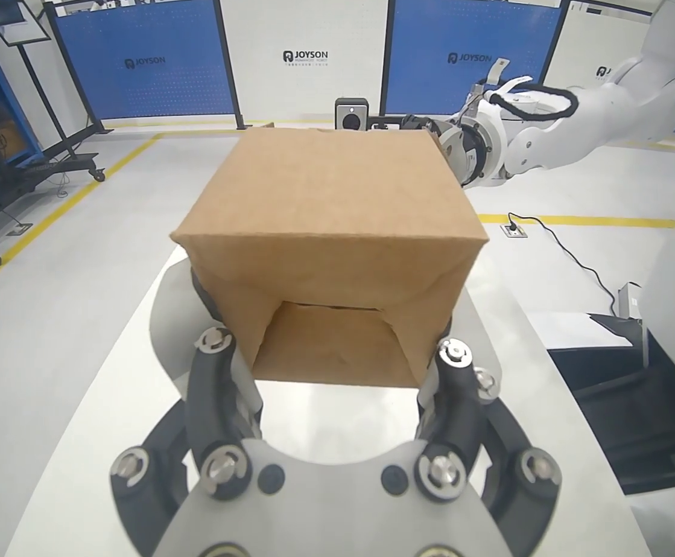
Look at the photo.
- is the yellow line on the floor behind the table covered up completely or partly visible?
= partly visible
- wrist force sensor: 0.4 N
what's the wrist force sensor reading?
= the wrist force sensor reads 0.4 N.
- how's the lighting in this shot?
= bright and even
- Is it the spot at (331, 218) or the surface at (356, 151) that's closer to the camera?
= spot at (331, 218)
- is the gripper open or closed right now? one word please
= open
